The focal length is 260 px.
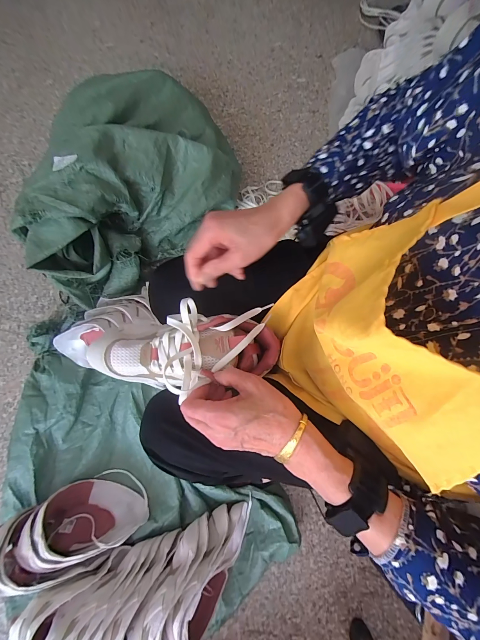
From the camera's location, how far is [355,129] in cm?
30.3

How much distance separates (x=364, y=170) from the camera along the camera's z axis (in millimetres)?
330

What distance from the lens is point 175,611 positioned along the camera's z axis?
1.763 feet

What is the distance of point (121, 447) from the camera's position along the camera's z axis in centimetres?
72.3

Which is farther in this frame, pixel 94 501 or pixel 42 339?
pixel 42 339

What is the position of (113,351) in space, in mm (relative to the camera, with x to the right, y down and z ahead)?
(-163, 39, 348)

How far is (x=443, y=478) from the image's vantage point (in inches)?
8.21

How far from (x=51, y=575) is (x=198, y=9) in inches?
65.81

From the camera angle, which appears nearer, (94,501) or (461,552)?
(461,552)

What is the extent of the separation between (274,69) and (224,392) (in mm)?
1146

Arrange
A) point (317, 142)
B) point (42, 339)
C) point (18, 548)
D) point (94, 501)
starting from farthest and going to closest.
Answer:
point (317, 142) > point (42, 339) > point (94, 501) > point (18, 548)

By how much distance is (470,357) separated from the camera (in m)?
0.182

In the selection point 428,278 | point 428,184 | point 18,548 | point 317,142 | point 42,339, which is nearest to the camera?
point 428,278

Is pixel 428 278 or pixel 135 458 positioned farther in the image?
pixel 135 458

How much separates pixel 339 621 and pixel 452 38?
130.4 cm

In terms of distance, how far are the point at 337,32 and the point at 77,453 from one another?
5.151ft

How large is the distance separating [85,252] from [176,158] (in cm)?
36.9

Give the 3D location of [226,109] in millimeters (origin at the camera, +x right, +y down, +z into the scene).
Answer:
(-47, -765, 912)

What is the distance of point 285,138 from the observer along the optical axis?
2.898 feet

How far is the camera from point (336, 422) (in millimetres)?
325

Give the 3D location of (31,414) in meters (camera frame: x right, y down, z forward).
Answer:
(-0.547, 0.243, 0.722)

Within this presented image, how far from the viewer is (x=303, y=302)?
36.4 cm

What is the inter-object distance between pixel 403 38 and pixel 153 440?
1010mm
